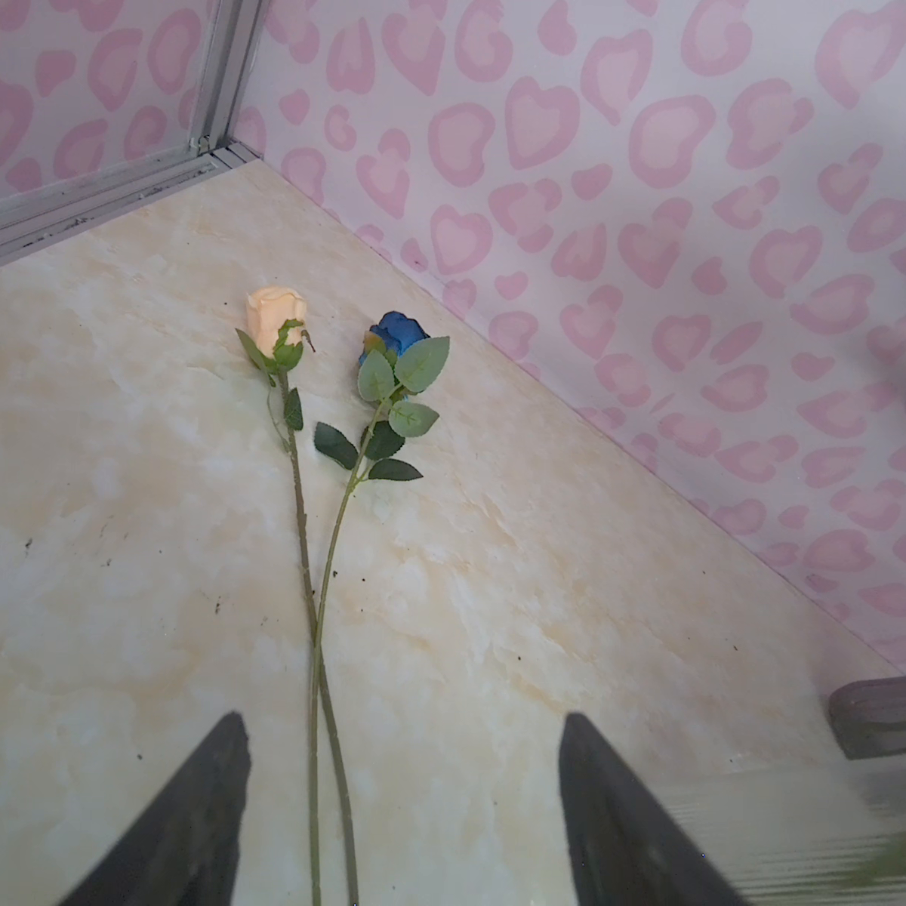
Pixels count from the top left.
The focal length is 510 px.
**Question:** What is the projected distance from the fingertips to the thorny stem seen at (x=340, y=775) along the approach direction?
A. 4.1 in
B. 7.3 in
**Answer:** A

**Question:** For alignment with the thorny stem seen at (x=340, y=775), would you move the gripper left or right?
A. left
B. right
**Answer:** A

